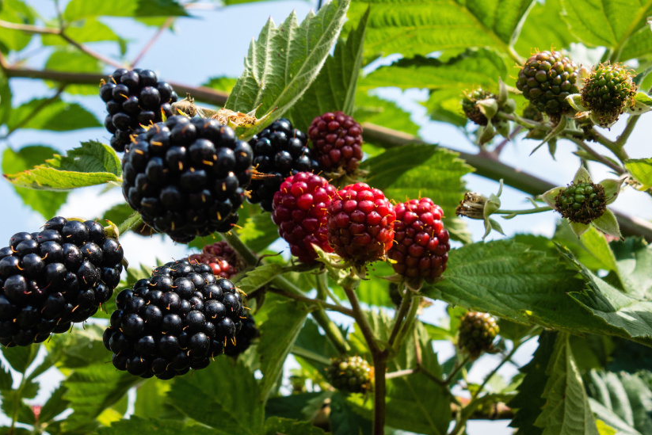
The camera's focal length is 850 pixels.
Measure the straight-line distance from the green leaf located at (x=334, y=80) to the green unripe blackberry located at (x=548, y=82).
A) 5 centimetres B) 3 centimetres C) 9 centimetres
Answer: A)
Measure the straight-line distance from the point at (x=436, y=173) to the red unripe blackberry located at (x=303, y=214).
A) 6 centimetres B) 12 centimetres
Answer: A)
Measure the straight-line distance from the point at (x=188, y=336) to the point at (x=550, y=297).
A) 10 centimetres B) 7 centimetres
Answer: B)
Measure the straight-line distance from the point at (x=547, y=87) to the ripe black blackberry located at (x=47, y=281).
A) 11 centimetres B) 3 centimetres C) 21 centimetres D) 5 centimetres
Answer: A)
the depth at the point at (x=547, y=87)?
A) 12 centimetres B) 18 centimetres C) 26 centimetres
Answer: B)
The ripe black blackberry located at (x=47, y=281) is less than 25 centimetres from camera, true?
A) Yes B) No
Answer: A)
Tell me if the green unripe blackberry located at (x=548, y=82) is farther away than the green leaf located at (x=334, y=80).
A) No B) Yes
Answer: A)
